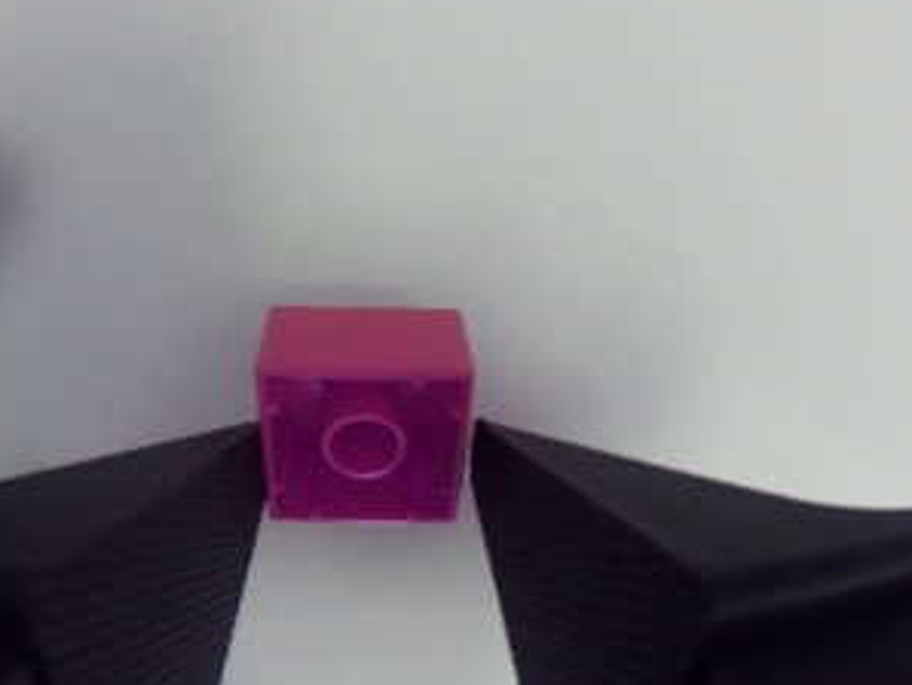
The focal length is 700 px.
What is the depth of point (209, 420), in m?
0.133
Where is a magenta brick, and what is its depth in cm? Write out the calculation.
Position in the image: (362, 368)
Opposite edges: (261, 412), (469, 412)
Span in the image = 469 - 261 = 208 px
Actual span ~ 4.1 cm
Depth = focal length * actual span / span in the image = 700 * 4.1 / 208 = 13.8 cm
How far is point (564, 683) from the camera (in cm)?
8.7
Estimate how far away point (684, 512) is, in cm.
7.7
